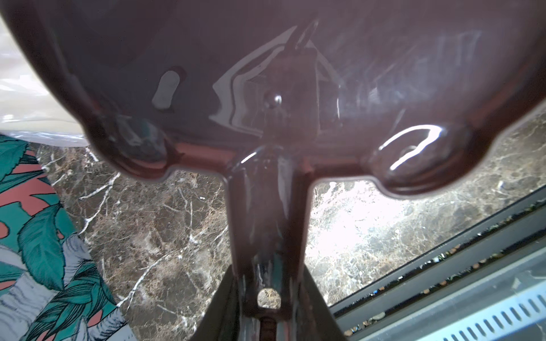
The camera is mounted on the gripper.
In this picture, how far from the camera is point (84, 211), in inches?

Looks like 15.9in.

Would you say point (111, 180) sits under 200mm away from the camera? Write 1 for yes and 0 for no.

0

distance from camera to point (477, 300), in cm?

The depth is 25.5cm.

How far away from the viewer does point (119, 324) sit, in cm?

Roughly 43.2cm from the viewpoint.

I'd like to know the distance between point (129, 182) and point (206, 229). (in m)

Approximately 0.182m.

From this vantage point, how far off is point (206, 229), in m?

0.342m from the camera.

